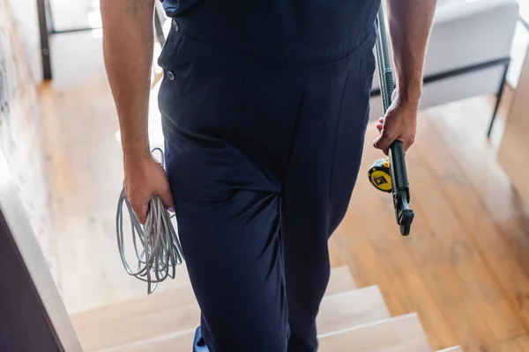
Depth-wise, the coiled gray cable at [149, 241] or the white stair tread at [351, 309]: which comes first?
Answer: The coiled gray cable.
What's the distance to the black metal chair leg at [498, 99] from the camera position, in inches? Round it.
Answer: 145 in.
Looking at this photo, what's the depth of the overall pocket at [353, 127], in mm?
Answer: 2123 mm.
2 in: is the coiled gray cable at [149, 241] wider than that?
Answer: Yes.
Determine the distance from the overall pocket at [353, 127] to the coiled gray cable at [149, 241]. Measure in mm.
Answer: 463 mm.
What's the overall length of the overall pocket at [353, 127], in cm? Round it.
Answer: 28 cm.
